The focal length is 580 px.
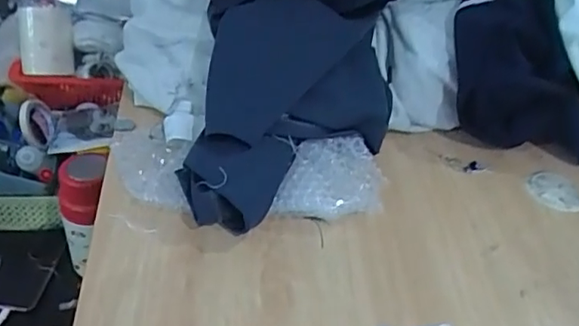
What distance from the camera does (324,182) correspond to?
0.58m

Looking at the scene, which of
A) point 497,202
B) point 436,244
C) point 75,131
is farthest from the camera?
point 75,131

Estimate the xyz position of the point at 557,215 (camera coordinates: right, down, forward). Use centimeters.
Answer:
(28.7, 5.6, 62.6)

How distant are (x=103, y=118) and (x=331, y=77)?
0.60 meters

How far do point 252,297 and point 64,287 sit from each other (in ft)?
1.74

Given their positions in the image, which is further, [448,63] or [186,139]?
[448,63]

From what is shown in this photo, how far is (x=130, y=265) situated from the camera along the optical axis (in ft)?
1.65

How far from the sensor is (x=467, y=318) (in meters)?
0.51

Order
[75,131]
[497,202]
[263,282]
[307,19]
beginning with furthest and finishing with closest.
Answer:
[75,131]
[307,19]
[497,202]
[263,282]

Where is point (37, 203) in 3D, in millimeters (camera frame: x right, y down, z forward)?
(-417, 68, 936)

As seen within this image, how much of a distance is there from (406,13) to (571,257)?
1.163ft

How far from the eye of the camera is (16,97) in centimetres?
113.8

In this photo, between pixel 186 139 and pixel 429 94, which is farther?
pixel 429 94

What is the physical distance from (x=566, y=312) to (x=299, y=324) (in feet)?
0.81

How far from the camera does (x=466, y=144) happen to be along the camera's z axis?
2.288ft

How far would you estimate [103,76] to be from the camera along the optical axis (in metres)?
1.13

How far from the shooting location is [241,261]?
0.52 metres

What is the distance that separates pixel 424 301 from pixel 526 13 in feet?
1.26

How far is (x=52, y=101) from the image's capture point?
113.7cm

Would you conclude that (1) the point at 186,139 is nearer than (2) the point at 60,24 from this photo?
Yes

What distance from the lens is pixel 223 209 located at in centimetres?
53.2

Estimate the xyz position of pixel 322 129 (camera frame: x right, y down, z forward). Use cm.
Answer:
(3.4, -3.4, 60.0)

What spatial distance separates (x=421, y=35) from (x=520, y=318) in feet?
1.16
